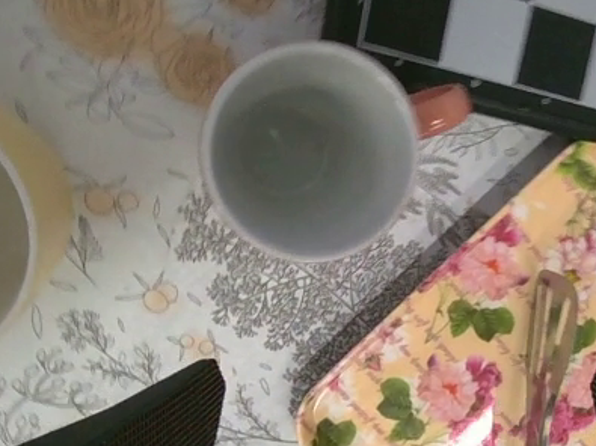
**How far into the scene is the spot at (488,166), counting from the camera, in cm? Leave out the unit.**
30.7

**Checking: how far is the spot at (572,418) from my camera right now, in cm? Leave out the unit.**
32.7

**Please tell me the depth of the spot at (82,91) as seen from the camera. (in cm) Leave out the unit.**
28.2

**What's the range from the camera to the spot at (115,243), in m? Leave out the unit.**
0.291

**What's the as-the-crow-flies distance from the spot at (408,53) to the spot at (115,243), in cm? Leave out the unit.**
14.6

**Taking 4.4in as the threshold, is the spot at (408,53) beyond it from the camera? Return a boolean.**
True

